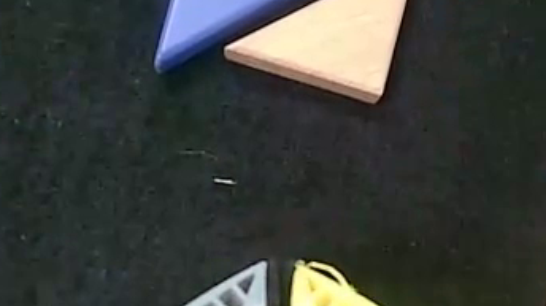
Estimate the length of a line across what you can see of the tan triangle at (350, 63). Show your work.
Real size ≈ 2.5 cm
Endpoints: (319, 1), (369, 101)
Apparent size = √((369 − 319)² + (101 − 1)²) = 112 px
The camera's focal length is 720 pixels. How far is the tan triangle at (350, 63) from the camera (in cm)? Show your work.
Depth = focal length × real size / apparent size = 720 × 2.5 / 112 = 16.1 cm
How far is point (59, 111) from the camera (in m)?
0.16
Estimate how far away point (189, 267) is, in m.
0.15
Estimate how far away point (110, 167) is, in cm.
15.6
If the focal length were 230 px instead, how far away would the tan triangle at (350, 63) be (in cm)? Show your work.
Depth = focal length × real size / apparent size = 230 × 2.5 / 112 = 5.1 cm
